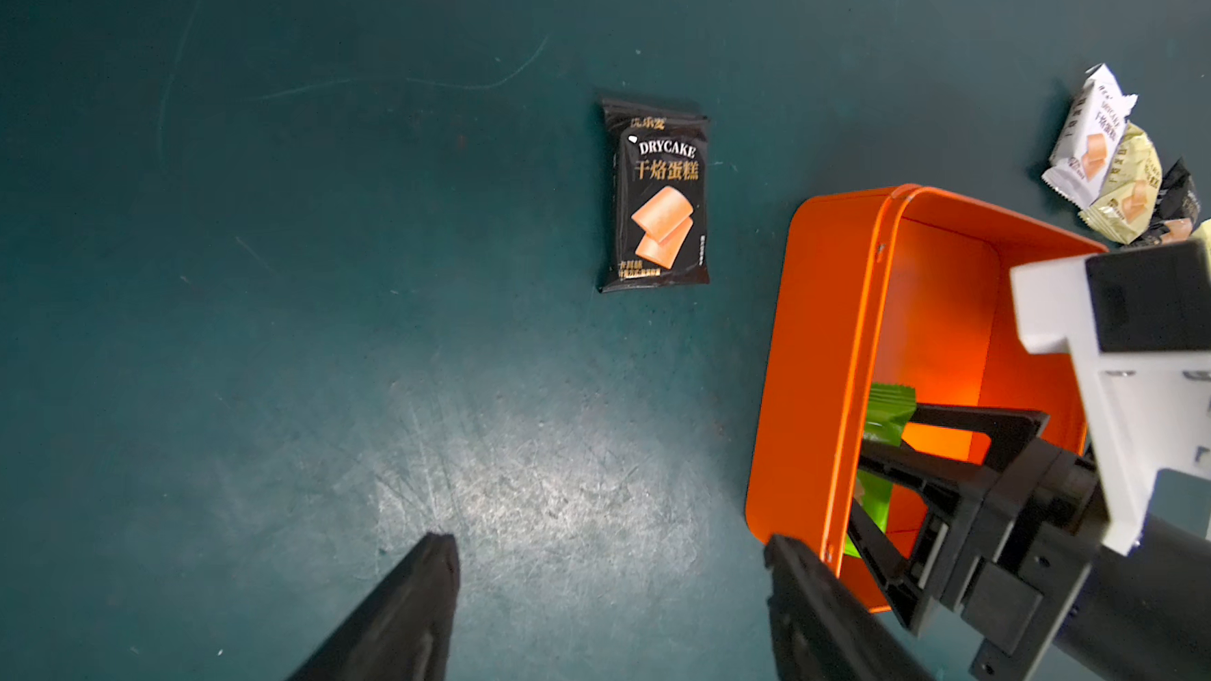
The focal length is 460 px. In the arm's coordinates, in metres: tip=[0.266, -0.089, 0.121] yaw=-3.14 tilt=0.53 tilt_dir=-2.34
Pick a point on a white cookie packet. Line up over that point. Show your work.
White cookie packet: at (1100, 108)
Where the gripper would land: (516, 410)
Error right in the picture ≈ 0.396 m
Error up in the picture ≈ 0.156 m
Picture right, in the arm's axes = (cos(yaw), sin(yaw)) = (cos(-3.14), sin(-3.14)) = (-1.000, -0.002)
Picture up, in the arm's axes = (-sin(yaw), cos(yaw)) = (0.002, -1.000)
Move = error right · picture right + error up · picture up = 0.396 · (-1.000, -0.002) + 0.156 · (0.002, -1.000) = (-0.396, -0.157) m
New position = tip + move = (0.266, -0.089) + (-0.396, -0.157) = (-0.130, -0.246) m
Length of the move = √((-0.396)² + (-0.157)²) = 0.426 m
Lined up to begin with (within 0.02 m)? 0.426 ≥ 0.02, so no
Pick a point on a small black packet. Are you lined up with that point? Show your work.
Small black packet: at (658, 139)
Where the gripper would land: (516, 410)
Error right in the picture ≈ 0.058 m
Error up in the picture ≈ 0.107 m
Picture right, in the arm's axes = (cos(yaw), sin(yaw)) = (cos(-3.14), sin(-3.14)) = (-1.000, -0.002)
Picture up, in the arm's axes = (-sin(yaw), cos(yaw)) = (0.002, -1.000)
Move = error right · picture right + error up · picture up = 0.058 · (-1.000, -0.002) + 0.107 · (0.002, -1.000) = (-0.058, -0.107) m
New position = tip + move = (0.266, -0.089) + (-0.058, -0.107) = (0.208, -0.196) m
Length of the move = √((-0.058)² + (-0.107)²) = 0.122 m
Lined up (within 0.02 m)? 0.122 ≥ 0.02, so no
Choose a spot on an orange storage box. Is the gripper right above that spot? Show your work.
Orange storage box: at (931, 236)
Where the gripper would land: (516, 410)
Error right in the picture ≈ 0.249 m
Error up in the picture ≈ 0.073 m
Picture right, in the arm's axes = (cos(yaw), sin(yaw)) = (cos(-3.14), sin(-3.14)) = (-1.000, -0.002)
Picture up, in the arm's axes = (-sin(yaw), cos(yaw)) = (0.002, -1.000)
Move = error right · picture right + error up · picture up = 0.249 · (-1.000, -0.002) + 0.073 · (0.002, -1.000) = (-0.249, -0.073) m
New position = tip + move = (0.266, -0.089) + (-0.249, -0.073) = (0.017, -0.162) m
Length of the move = √((-0.249)² + (-0.073)²) = 0.259 m
Lined up (within 0.02 m)? 0.259 ≥ 0.02, so no
